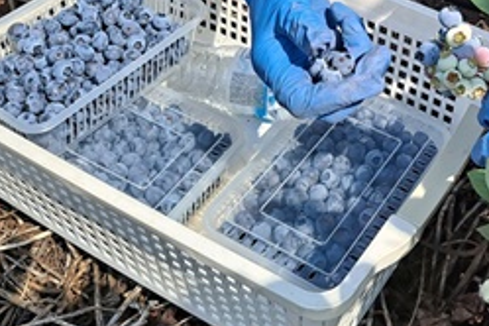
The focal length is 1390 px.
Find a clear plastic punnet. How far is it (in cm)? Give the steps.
Position in the image: (325, 191)
Edge pixels: (236, 244), (429, 128)
Size in the image = √((429 − 236)² + (244 − 128)²) = 225 px
True size ≈ 19.5 cm
Depth = focal length × true size ÷ size in the image = 1390 × 19.5 ÷ 225 = 120.5 cm
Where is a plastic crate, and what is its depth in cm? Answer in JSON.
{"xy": [158, 234], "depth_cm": 105.5}
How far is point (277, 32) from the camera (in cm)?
113.5
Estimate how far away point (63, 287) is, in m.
1.177
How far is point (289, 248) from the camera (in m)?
1.157
